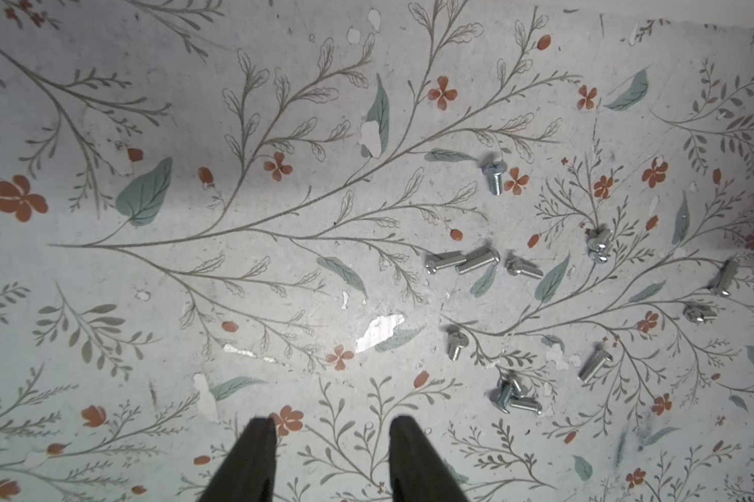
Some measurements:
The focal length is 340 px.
Input: How much further along its pointing direction must the tool tip go to reach the level of the pin-like screw at (721, 289)?
a. 13.1 cm
b. 19.5 cm
c. 29.3 cm
d. 43.8 cm
Output: a.
Input: left or right of the jaws: the pin-like screw at (721, 289)
a. right
b. left
Output: a.
